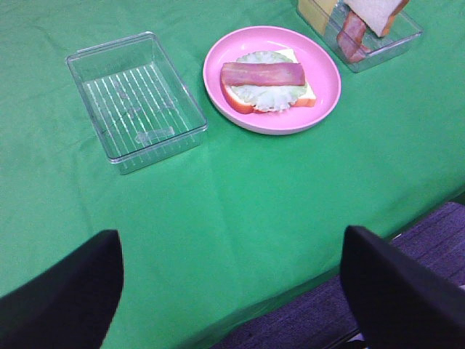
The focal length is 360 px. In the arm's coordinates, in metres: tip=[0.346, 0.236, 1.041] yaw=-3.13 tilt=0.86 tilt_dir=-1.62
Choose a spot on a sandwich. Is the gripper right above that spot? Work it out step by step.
Sandwich: pixel (265, 81)
Going straight down, the gripper lands at: (200, 323)
Gap right in the image ≈ 0.081 m
Gap up in the image ≈ 0.328 m
Image right, in the arm's axes = (cos(yaw), sin(yaw)) = (cos(-3.13), sin(-3.13)) = (-1.000, -0.012)
Image up, in the arm's axes = (-sin(yaw), cos(yaw)) = (0.012, -1.000)
Move = gap right * image right + gap up * image up = 0.081 * (-1.000, -0.012) + 0.328 * (0.012, -1.000) = (-0.077, -0.329) m
Target = tip + move = (0.346, 0.236) + (-0.077, -0.329) = (0.269, -0.093) m
Distance to move = sqrt((-0.077)^2 + (-0.329)^2) = 0.338 m
Lined up (within 0.02 m)? 0.338 >= 0.02, so no
